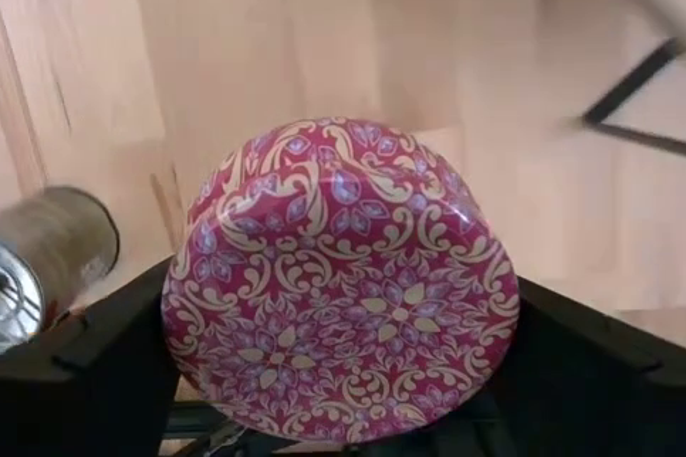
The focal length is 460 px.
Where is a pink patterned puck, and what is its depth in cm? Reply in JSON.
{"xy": [341, 280], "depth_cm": 7.4}
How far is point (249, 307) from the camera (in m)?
0.077
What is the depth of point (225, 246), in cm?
7.2
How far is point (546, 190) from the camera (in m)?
0.290
